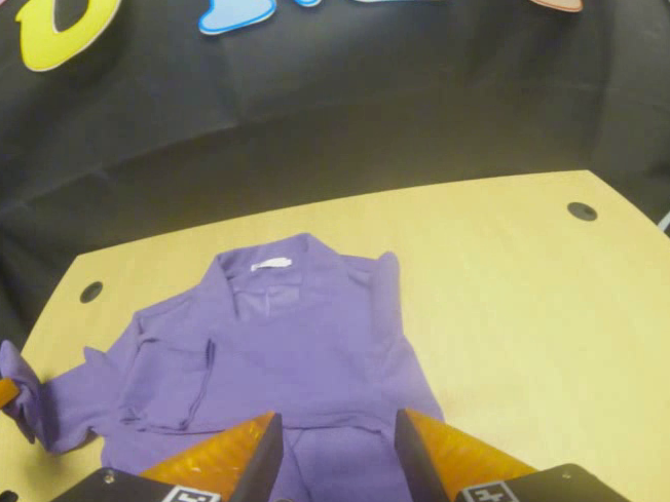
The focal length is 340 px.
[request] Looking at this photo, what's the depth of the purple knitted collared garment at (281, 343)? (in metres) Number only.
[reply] 0.313
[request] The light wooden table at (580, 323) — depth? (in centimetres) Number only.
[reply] 28.1
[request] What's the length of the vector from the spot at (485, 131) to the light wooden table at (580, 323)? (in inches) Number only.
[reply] 15.0
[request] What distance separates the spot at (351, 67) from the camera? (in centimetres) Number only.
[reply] 40.3
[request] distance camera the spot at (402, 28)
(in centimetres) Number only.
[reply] 35.9
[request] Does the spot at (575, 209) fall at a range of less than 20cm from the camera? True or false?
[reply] False
